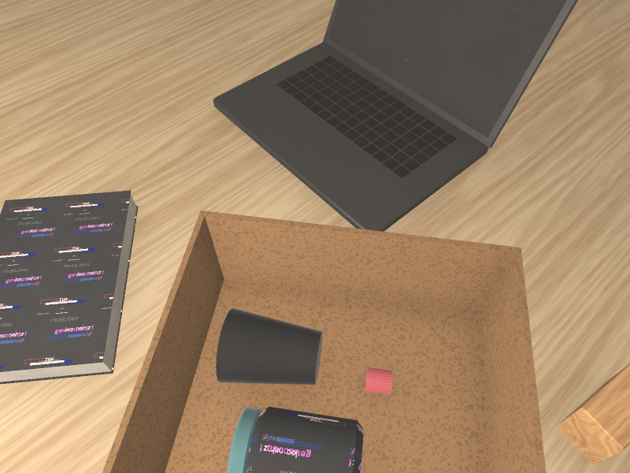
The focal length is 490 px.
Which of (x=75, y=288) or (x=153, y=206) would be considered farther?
(x=153, y=206)

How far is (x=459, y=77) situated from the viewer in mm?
679

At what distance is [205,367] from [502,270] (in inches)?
12.19

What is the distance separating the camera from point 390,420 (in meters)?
0.470

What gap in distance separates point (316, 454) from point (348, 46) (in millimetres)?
633

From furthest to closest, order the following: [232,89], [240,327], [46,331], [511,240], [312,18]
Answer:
[312,18], [232,89], [511,240], [46,331], [240,327]

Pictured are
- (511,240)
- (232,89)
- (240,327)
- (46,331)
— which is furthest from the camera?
(232,89)

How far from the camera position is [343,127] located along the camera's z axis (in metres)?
0.700

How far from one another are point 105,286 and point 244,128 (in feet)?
0.981

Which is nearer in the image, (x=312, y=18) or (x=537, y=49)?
(x=537, y=49)

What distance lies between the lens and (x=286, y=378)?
0.451 meters

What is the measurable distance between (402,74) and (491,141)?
0.172 m

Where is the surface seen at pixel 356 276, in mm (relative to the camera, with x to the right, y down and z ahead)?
(43, 42, 516)

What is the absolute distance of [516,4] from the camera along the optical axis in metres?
0.606

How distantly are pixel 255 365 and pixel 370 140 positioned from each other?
14.55 inches

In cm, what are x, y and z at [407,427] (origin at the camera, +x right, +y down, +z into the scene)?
(8.8, 18.1, 46.6)

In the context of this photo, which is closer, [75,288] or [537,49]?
[75,288]

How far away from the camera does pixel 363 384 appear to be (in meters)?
0.491

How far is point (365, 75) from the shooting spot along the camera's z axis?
77.3 centimetres

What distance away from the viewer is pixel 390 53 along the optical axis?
2.445ft

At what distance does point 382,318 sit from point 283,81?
42.0 cm

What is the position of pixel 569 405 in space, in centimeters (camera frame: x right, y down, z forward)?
(24.8, 16.5, 47.9)

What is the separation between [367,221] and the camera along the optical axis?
0.601 meters
